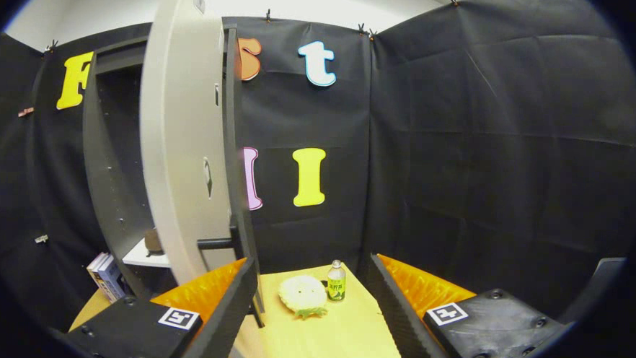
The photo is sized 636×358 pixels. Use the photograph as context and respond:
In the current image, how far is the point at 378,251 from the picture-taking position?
1.40 m

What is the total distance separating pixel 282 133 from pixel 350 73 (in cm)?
57.5

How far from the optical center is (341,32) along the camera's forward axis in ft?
3.82

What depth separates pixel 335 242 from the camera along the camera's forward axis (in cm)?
141.2

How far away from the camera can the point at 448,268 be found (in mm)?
908

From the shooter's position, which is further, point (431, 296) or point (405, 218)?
point (405, 218)

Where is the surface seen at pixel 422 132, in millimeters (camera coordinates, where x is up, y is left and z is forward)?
(247, -499, 1032)

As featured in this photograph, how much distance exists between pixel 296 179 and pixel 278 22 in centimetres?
100.4

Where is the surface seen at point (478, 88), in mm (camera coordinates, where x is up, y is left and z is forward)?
(384, -624, 693)

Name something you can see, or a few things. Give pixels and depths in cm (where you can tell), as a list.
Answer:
- dark handle [216, 243]
- small clear bottle [336, 281]
- pale shelf [141, 252]: 48.3 cm
- shoe cabinet [108, 183]
- cabinet door [180, 133]

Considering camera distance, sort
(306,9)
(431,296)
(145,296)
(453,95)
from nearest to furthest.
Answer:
(431,296) < (145,296) < (453,95) < (306,9)

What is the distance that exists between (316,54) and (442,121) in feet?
2.54

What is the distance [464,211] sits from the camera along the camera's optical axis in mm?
842

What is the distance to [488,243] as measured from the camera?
2.371 ft

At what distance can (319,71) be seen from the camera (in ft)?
3.78

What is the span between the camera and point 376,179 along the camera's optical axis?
136.8 centimetres

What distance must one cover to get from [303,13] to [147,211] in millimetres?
1409

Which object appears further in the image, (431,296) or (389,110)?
(389,110)
